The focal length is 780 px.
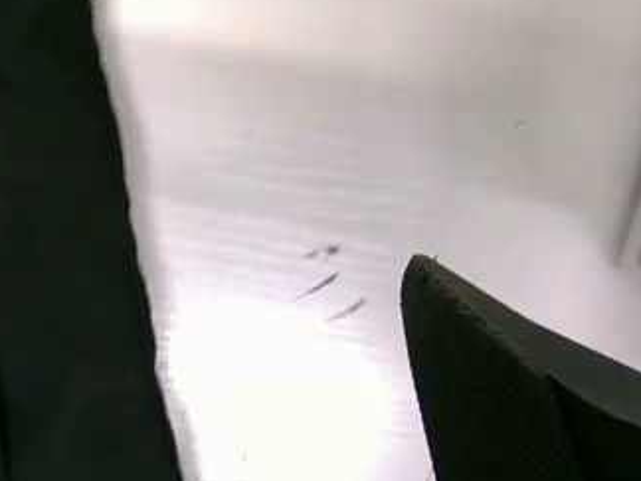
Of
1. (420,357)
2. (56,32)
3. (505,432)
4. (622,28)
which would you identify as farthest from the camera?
(622,28)

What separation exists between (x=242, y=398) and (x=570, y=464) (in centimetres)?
18.6

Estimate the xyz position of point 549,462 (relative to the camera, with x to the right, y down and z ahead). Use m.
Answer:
(0.024, 0.023, 0.089)

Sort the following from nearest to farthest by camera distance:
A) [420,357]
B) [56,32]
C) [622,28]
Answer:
[420,357], [56,32], [622,28]

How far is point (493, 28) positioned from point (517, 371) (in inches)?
6.59

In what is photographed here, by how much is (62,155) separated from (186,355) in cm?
7.7

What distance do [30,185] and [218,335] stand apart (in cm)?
7.7

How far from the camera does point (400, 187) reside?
25.0cm

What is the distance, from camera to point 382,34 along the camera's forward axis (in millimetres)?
232

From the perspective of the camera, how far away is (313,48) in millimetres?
227

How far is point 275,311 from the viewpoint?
0.253 meters

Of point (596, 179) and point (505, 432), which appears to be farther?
point (596, 179)

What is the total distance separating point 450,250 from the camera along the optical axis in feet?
0.862

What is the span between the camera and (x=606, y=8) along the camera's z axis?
9.80 inches

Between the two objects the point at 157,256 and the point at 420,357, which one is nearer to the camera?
the point at 420,357

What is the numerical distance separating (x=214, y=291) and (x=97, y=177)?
5.3cm

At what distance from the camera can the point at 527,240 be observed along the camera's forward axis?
0.883 feet

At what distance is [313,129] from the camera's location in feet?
0.773

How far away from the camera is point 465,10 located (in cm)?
23.6

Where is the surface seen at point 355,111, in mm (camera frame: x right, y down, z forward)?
(10, -39, 238)

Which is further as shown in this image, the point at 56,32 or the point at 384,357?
the point at 384,357

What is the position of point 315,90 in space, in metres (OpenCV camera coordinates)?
(-0.002, -0.045, 0.232)

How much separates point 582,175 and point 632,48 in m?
0.043
